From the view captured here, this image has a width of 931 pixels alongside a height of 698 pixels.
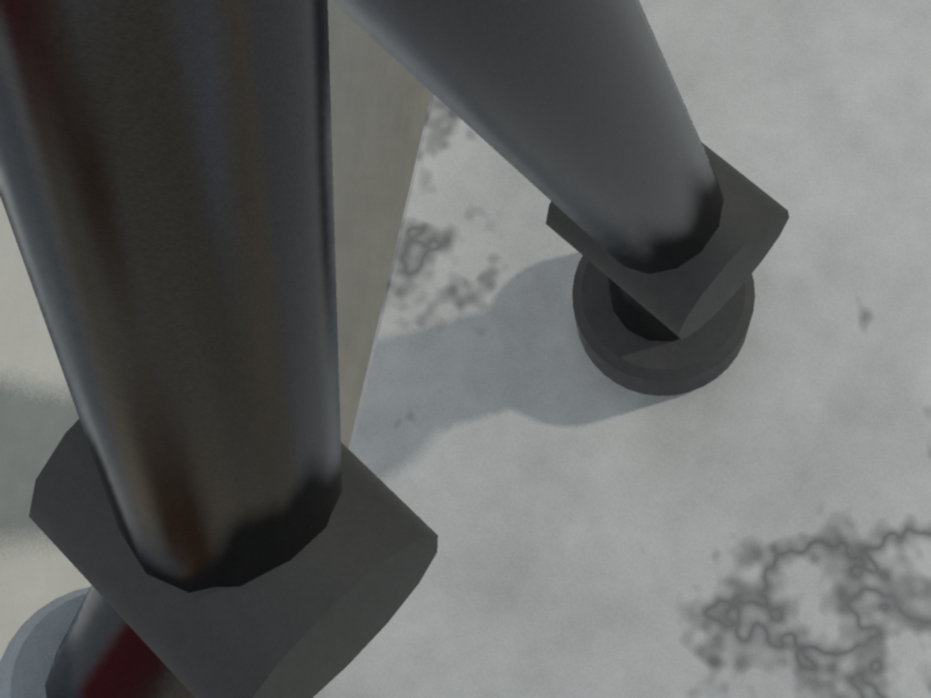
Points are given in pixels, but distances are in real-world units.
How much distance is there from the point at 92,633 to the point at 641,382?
298 millimetres

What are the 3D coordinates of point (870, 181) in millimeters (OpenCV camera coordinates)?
(175, -72, 563)

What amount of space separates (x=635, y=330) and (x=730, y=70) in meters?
0.14

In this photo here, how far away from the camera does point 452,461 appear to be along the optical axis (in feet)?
1.82

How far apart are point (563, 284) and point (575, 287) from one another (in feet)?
0.12

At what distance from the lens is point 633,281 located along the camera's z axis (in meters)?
0.43

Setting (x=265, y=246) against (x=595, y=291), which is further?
(x=595, y=291)

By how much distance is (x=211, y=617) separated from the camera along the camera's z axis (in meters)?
0.24

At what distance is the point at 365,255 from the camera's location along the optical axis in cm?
90.1

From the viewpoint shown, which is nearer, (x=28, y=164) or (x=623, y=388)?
(x=28, y=164)

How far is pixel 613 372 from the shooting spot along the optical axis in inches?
21.04

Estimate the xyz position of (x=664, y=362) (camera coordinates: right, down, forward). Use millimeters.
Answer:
(79, 5, 519)

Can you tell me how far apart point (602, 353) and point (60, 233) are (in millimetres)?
386

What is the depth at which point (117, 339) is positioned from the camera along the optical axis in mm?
170

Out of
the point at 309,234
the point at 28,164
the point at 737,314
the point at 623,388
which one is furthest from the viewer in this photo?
the point at 623,388

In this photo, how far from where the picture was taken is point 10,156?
14.7cm

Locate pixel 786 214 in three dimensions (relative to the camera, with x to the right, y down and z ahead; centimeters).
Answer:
(10.7, -4.5, 43.4)

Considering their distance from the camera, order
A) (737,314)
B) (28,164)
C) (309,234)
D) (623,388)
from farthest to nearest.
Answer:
(623,388) > (737,314) > (309,234) > (28,164)

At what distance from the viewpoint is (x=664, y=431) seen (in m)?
0.55

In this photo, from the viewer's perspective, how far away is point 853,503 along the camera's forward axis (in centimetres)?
53.0

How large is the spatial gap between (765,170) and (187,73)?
46.8 cm

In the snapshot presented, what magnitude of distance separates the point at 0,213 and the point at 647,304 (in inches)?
8.65
